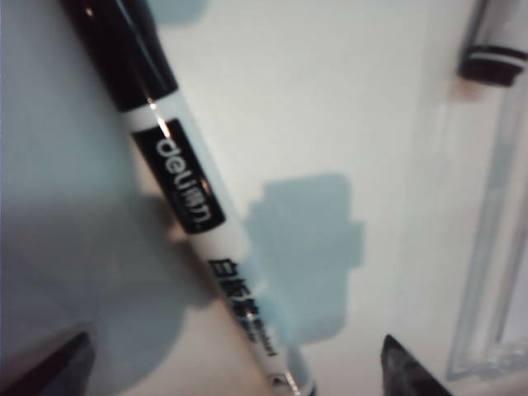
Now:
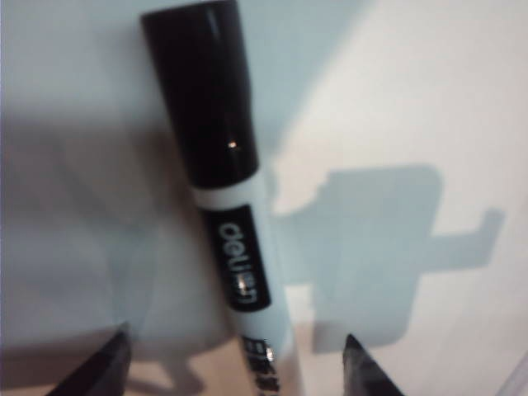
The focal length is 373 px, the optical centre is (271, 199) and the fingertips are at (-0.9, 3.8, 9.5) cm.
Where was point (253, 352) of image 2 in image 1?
[223, 275]
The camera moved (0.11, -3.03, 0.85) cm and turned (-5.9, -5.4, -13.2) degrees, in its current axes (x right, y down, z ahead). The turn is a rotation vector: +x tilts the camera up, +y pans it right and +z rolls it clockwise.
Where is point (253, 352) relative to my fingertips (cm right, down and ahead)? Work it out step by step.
Same point in image 1: (223, 275)
Lens distortion: small
With the camera's turn undone = (223, 275) rotated by (5.9, 5.4, 13.2) degrees = (247, 227)
Parallax in y = 227 - 352 = -125 px
Pixels from centre = 227 - 199 = 28 px
Depth = (focal length × move down - pixels from centre × move ahead) / parallax = (373 × (-3.03) - 28 × 0.85) / (-125) = (-1130.19 - 23.8) / (-125) = -1153.99 / (-125) = 9.2 cm
Right of the camera = (x - centre x) × depth / focal length = (253 - 271) × 9.2 / 373 = -0.4 cm
Down from the camera = (y - centre y) × depth / focal length = (352 - 199) × 9.2 / 373 = 3.8 cm
From the fingertips = (right, down, depth) - fingertips = (-0.4, 3.8, 9.2) - (-0.9, 3.8, 9.5) = (0.5, 0.0, -0.3) cm
If I closed now, would that point be between the fingertips? yes
